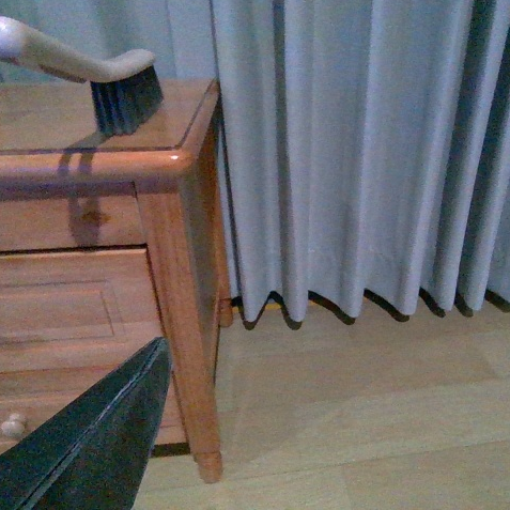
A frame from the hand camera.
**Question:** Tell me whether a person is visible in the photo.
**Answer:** No, there is no person visible in the photo.

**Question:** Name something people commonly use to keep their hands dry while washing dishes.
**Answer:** Rubber gloves

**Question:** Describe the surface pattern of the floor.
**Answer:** The floor has a pale wood-like look with seams between its planks.

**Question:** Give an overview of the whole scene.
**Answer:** A brush with dark bristles and a pale handle rests on top of a brown wooden cabinet. Beside the cabinet, pale blue-grey curtains hang down almost to a light wood-look floor. A dark, blurry shape sticks into view at the lower left.

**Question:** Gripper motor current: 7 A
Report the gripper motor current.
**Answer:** 7 A

**Question:** How far must I push the gripper forward so the fingertips line up with the hand brush @ <82, 72>?
**Answer:** 12.4 inches

